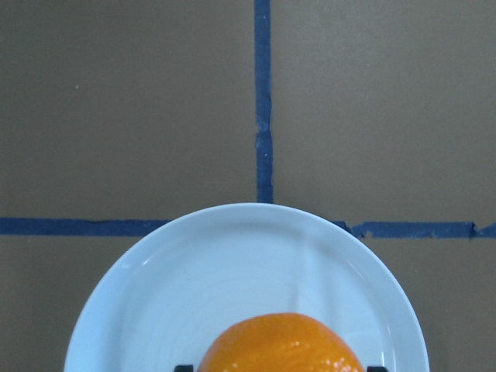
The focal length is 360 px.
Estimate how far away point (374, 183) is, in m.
0.216
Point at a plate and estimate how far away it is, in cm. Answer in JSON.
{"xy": [194, 272], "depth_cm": 20.3}
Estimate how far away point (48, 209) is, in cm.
20.9
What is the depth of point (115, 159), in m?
0.213
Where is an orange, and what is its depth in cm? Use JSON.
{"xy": [282, 346], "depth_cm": 15.1}
